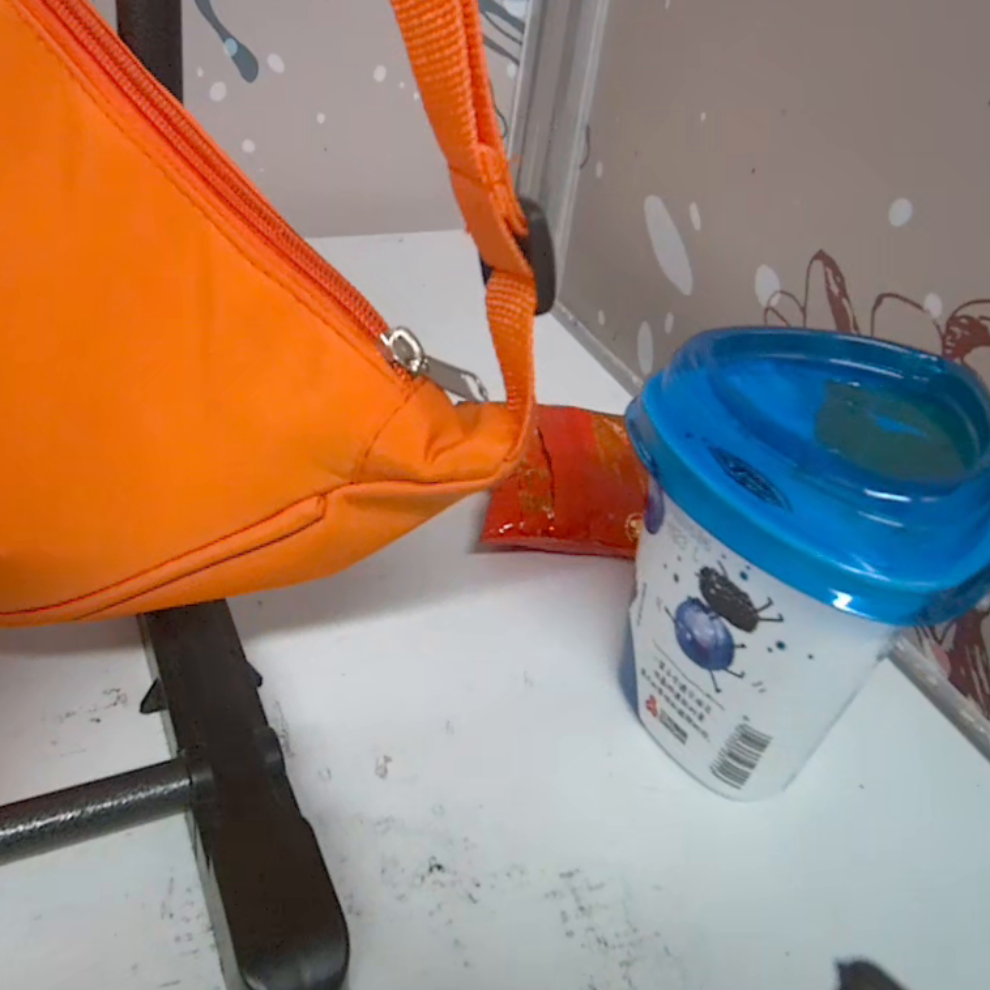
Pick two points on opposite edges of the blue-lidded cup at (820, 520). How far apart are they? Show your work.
True size ≈ 10.7 cm
Edge pixels: (820, 332), (820, 739)
Size in the image = 739 − 332 = 407 px
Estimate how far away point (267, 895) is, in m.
0.208
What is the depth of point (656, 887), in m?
0.244
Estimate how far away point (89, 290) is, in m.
0.215
